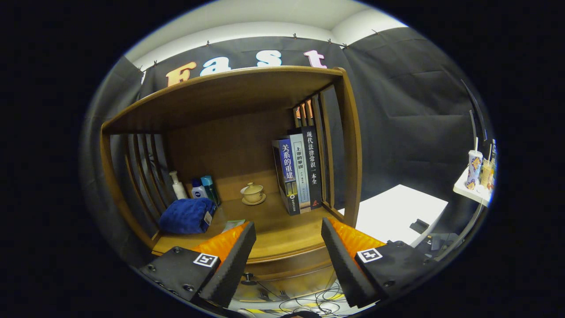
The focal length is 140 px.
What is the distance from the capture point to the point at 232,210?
1.602 feet

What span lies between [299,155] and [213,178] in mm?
397

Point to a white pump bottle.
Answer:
(178,185)

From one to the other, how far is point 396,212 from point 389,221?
0.10m

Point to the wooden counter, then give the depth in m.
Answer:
(282, 236), 0.329 m

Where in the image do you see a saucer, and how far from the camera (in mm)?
(254,202), 523 mm

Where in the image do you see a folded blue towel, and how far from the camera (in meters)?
[188,215], 0.349 meters

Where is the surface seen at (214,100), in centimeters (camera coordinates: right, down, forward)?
(-17.9, -18.5, 29.7)

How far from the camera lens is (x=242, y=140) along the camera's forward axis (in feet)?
1.84

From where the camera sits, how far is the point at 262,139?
1.895 feet

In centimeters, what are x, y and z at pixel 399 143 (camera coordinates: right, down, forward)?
(85.0, -18.4, 82.5)

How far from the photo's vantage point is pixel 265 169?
0.60 metres

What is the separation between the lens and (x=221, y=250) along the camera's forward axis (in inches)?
3.17

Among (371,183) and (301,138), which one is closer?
(301,138)

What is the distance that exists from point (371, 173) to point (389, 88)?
0.84 meters

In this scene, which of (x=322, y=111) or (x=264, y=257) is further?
(x=322, y=111)

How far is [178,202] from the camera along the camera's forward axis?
421 mm

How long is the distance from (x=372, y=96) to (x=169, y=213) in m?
1.52

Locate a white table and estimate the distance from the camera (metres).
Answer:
(399, 212), 0.486 metres

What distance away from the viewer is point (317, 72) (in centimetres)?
21.6

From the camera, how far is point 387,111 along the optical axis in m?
0.86

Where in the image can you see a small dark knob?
(248, 277)

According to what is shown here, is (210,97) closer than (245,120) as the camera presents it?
Yes
